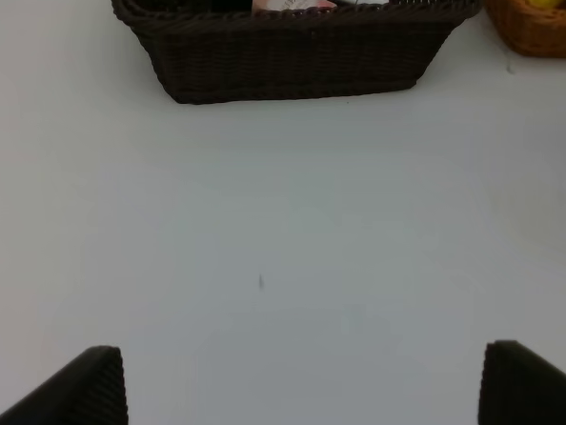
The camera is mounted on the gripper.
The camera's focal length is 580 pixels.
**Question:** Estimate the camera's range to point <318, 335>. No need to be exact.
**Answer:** about 39 cm

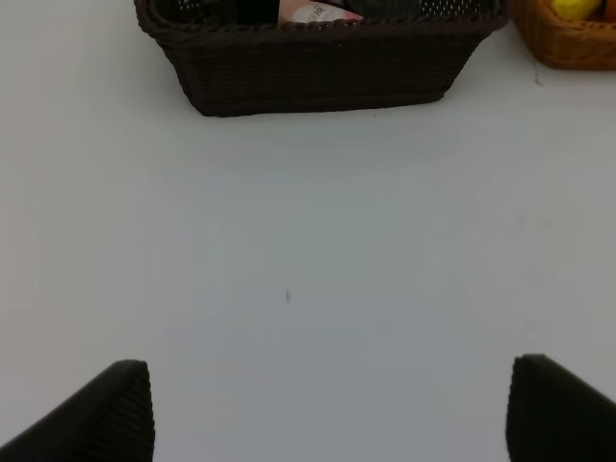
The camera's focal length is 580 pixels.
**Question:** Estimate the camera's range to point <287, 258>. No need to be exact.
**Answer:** about 44 cm

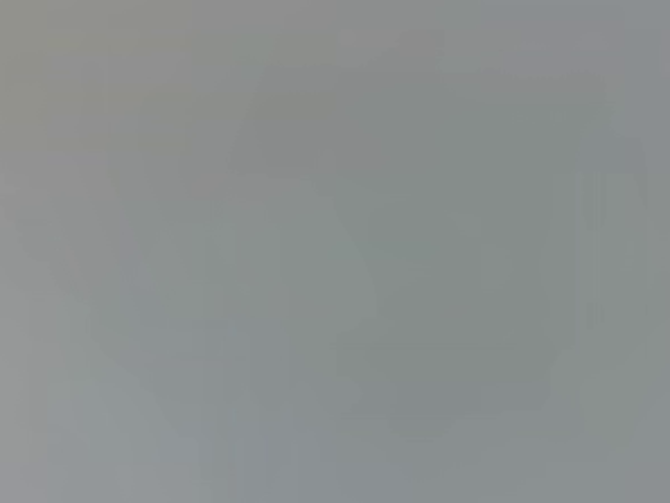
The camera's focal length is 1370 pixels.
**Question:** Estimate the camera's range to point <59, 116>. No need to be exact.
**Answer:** about 36 cm

